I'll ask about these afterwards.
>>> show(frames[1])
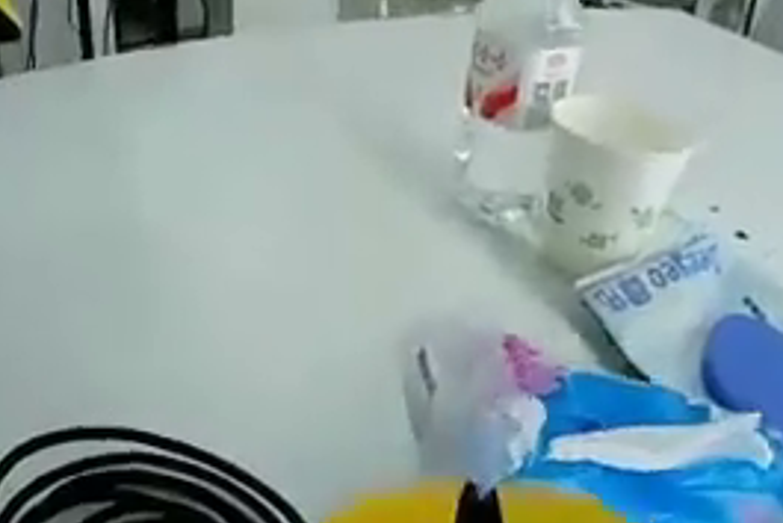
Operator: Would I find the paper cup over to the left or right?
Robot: right
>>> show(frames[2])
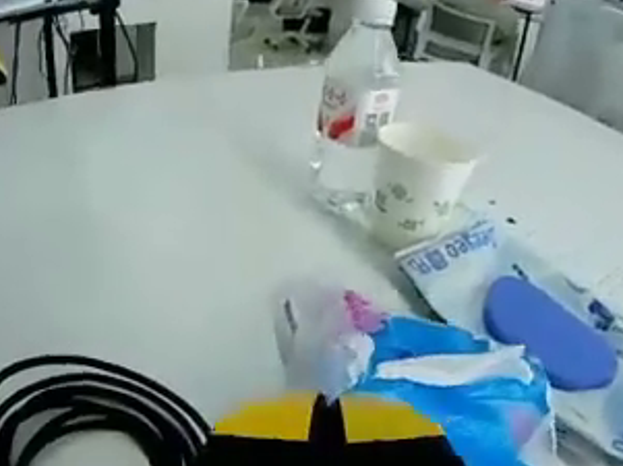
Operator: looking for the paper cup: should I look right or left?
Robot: right
